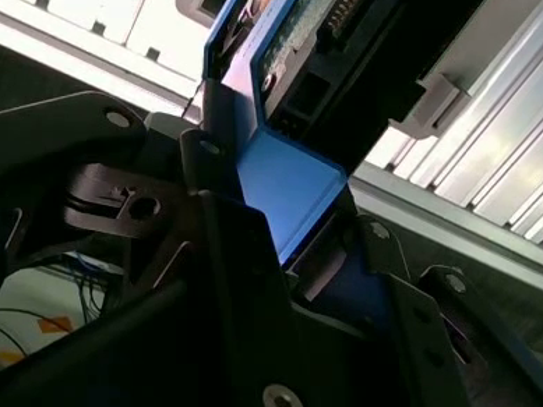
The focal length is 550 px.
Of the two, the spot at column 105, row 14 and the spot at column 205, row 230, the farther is the spot at column 105, row 14.
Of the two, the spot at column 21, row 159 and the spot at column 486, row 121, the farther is the spot at column 486, row 121.
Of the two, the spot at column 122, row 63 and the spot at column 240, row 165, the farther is the spot at column 122, row 63.
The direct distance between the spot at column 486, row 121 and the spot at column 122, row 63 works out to 26.7 centimetres.
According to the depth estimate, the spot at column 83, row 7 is 35.1 centimetres from the camera.
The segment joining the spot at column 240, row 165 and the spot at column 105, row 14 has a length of 27.6 centimetres.
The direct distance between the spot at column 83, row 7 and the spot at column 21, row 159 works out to 30.5 centimetres.
